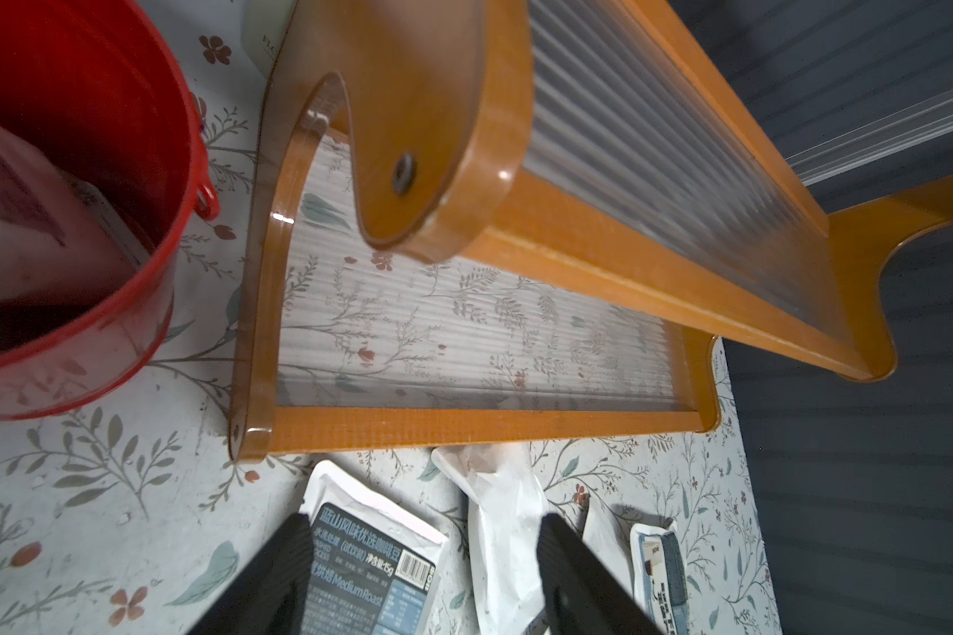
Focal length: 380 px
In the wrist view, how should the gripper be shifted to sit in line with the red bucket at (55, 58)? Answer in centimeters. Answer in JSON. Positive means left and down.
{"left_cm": 10.1, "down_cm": -10.1}

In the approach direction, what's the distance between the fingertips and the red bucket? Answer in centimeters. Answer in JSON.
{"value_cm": 6.1}

